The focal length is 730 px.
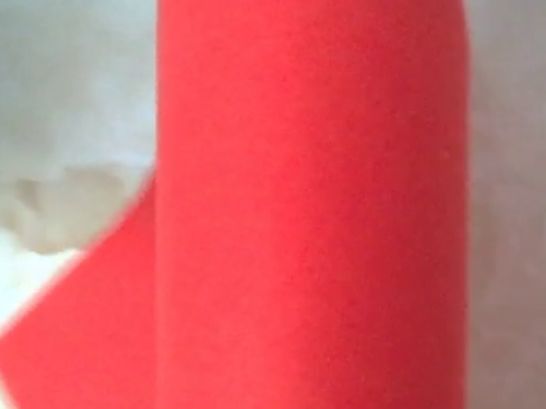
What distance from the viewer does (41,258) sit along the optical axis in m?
0.206

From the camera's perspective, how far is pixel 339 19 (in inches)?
2.03

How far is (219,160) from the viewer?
53 millimetres

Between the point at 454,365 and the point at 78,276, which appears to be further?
the point at 78,276

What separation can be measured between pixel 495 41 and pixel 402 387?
0.422 feet

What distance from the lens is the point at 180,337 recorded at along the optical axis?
54mm

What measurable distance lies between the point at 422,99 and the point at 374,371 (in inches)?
0.77

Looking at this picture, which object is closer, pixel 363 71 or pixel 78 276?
pixel 363 71

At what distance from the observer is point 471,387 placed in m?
0.151

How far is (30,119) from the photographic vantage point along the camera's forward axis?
0.216 metres

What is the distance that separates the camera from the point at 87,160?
0.205 metres

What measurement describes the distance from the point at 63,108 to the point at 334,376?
178 millimetres

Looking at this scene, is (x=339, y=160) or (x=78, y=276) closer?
(x=339, y=160)

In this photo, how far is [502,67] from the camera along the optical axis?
0.527 feet

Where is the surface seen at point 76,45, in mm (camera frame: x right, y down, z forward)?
(-55, -45, 213)

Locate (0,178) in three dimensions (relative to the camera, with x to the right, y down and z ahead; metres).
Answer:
(-0.079, -0.007, 0.217)

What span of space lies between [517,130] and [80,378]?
0.409ft

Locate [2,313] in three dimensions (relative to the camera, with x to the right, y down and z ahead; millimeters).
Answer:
(-77, 31, 209)

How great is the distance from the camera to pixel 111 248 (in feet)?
0.631
